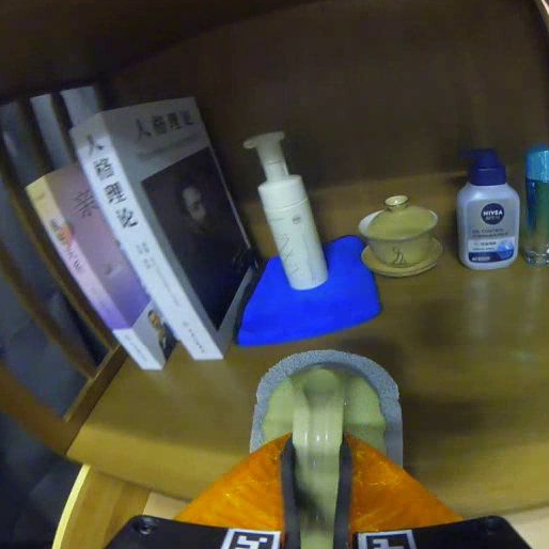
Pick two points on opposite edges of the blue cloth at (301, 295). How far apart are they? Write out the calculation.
Real span ≈ 13.0 cm
Opposite edges: (243, 314), (371, 274)
Apparent span = √((371 - 243)² + (314 - 274)²) = 134 px
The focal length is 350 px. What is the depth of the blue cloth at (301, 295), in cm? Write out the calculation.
Depth = focal length · real span / apparent span = 350 · 13.0 / 134 = 34.0 cm
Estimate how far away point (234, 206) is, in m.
0.383
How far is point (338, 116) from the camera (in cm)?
33.0
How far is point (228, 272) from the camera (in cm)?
34.6
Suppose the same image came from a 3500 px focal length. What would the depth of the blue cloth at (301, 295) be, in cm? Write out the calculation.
Depth = focal length · real span / apparent span = 3500 · 13.0 / 134 = 339.6 cm
